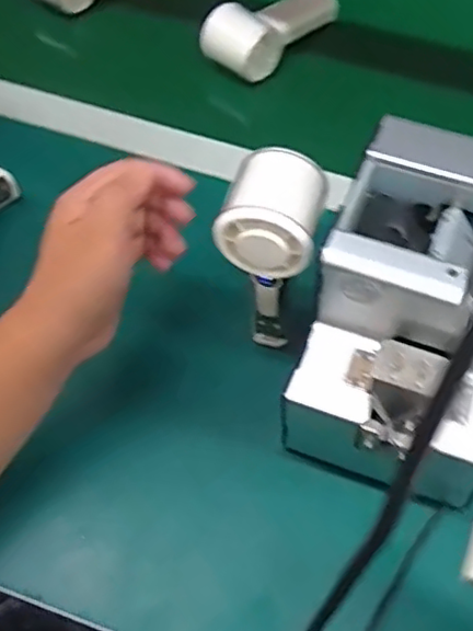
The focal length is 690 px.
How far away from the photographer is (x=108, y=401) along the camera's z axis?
511mm

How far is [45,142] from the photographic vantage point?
0.68 meters

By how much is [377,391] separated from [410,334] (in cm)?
5.2

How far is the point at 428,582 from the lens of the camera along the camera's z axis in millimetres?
411

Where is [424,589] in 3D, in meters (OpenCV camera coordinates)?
(0.114, 0.165, 0.409)

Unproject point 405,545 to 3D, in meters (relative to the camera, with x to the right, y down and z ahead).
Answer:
(0.104, 0.140, 0.416)

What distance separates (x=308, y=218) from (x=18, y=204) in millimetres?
279

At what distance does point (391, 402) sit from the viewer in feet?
1.25

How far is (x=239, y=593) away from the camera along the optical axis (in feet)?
1.38

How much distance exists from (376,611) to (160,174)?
29.4cm

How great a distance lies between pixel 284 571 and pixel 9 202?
36.3 centimetres

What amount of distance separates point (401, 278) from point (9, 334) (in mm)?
219

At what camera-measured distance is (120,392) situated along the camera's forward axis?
0.51 metres

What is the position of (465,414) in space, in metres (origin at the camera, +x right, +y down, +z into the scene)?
(0.131, 0.056, 0.381)

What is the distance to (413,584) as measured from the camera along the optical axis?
409 millimetres

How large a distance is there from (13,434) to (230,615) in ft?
0.53

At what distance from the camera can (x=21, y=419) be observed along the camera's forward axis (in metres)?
0.40

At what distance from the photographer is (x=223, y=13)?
67.1cm
